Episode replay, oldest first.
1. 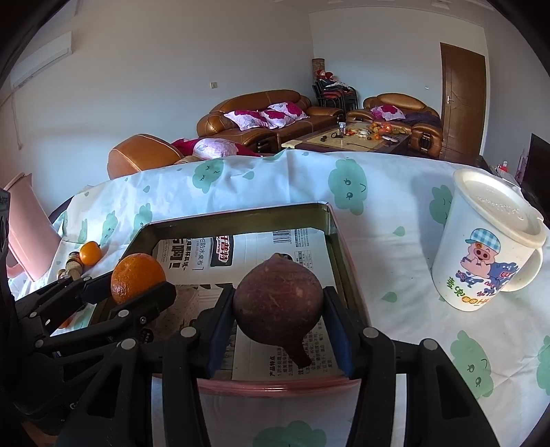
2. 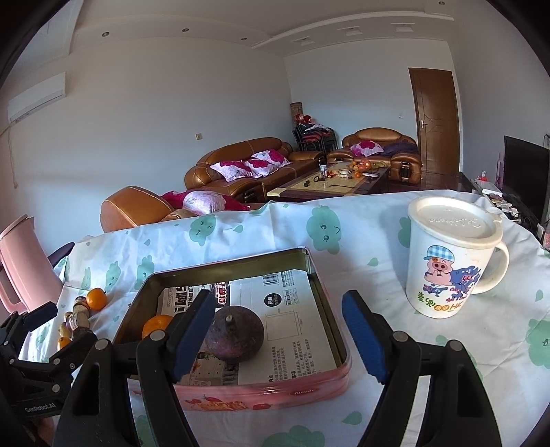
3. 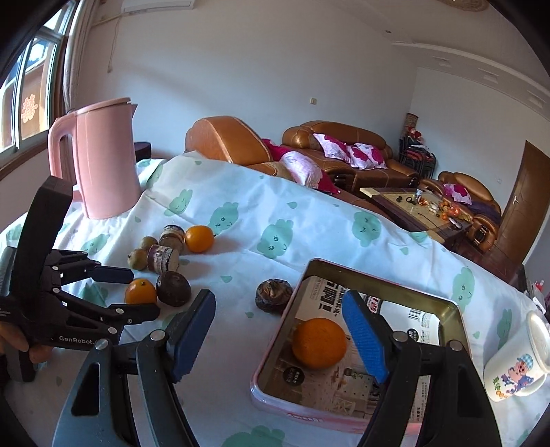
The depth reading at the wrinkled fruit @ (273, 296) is 202 mm.
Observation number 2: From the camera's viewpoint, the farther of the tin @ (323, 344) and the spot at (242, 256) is the spot at (242, 256).
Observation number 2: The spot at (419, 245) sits 150 mm from the camera.
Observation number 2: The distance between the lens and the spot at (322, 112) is 3781 mm.
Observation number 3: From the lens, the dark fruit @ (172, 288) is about 187 mm away.
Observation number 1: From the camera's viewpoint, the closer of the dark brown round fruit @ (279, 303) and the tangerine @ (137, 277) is the dark brown round fruit.
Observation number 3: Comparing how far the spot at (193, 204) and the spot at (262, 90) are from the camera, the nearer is the spot at (193, 204).
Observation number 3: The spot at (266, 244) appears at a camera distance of 293 mm.
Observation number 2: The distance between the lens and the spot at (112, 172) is 1712 mm.
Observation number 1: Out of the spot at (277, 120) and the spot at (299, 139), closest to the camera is the spot at (299, 139).
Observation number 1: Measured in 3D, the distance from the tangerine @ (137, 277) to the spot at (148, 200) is 198 mm.
